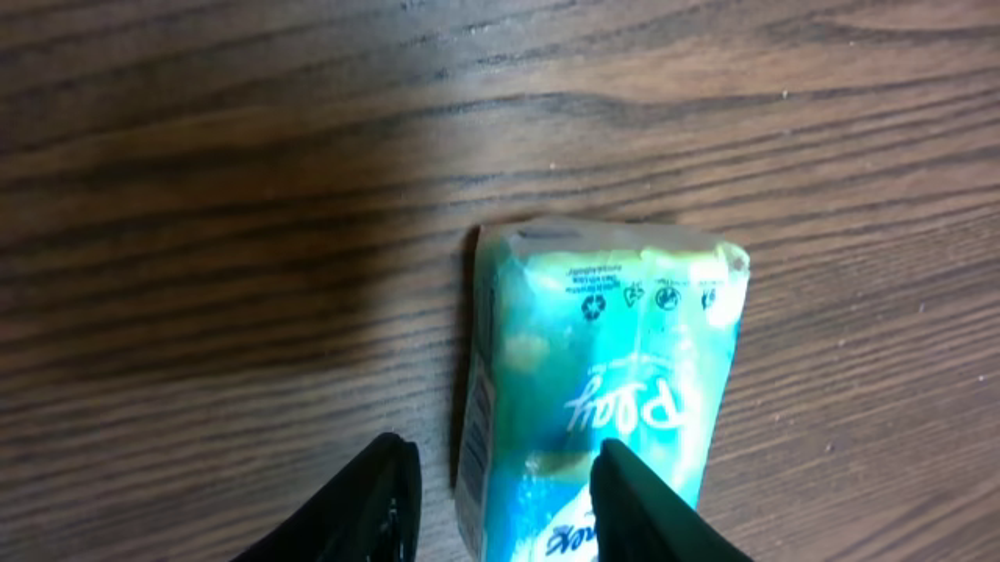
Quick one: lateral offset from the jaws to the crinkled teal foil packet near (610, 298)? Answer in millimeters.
20 mm right
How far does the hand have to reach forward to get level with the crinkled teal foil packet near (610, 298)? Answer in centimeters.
0.9 cm
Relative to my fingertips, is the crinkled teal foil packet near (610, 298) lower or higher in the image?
higher
